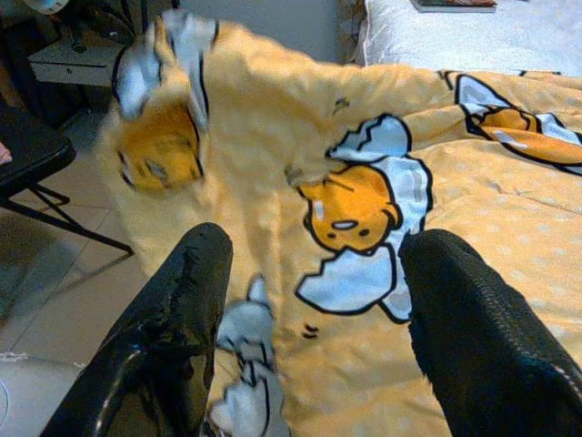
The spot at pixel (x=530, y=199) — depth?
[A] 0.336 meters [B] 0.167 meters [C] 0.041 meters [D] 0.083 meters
A

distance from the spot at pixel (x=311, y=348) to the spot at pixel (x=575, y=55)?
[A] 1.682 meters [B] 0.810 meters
B

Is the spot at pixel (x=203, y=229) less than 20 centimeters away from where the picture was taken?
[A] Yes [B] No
A

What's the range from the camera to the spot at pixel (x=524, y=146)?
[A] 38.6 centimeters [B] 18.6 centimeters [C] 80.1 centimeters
A

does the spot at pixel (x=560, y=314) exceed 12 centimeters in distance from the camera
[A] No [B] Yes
B

